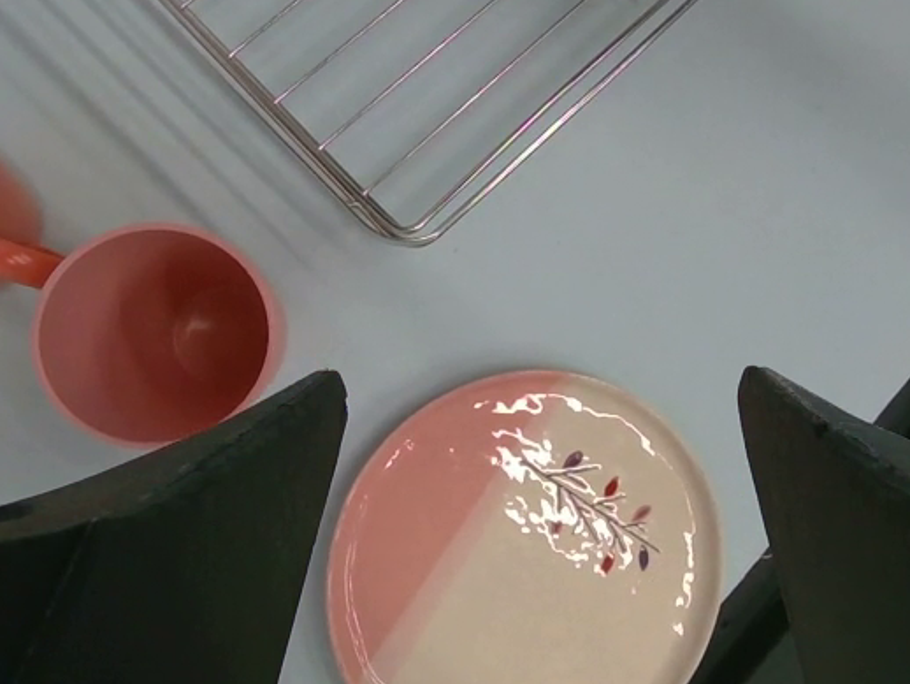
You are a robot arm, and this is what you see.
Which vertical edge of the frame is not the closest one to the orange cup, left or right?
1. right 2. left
1.
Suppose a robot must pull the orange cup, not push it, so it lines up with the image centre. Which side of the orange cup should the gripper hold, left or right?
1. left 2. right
2.
